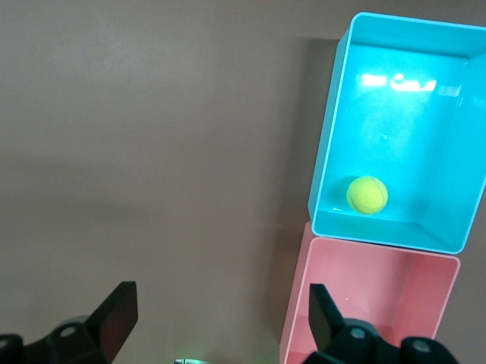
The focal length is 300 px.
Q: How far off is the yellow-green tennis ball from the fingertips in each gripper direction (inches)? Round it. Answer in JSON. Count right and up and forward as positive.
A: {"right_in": 9, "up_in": 0, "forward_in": 13}
